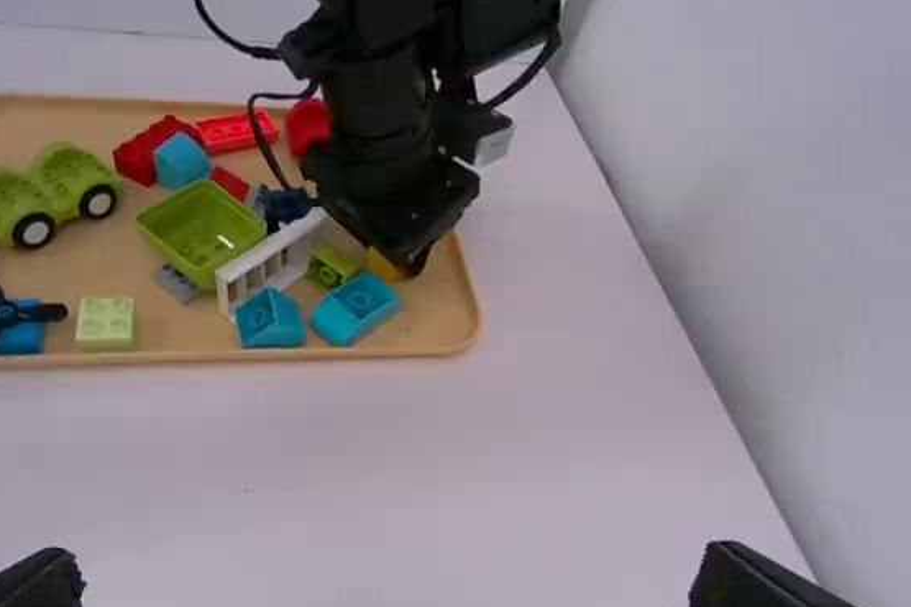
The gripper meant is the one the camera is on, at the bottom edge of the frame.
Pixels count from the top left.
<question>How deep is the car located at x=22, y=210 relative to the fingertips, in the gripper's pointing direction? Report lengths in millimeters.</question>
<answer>351 mm or so.</answer>
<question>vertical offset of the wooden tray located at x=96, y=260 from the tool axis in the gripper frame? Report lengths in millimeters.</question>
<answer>Shift 68 mm down.</answer>
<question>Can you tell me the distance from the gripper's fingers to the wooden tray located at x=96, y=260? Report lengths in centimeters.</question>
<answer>Around 41.7 cm, I'd say.</answer>
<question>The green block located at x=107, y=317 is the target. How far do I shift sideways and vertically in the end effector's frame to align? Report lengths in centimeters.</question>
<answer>It's 17.6 cm to the left and 8.5 cm down in the gripper's frame.</answer>
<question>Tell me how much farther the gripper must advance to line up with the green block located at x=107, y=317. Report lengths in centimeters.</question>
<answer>29.4 cm along the approach axis.</answer>
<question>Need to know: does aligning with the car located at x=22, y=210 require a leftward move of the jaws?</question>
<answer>Yes.</answer>
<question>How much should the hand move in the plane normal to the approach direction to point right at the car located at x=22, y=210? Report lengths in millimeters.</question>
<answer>The in-plane displacement from the gripper axis to the car located at x=22, y=210 amounts to 246 mm to the left and 32 mm down.</answer>
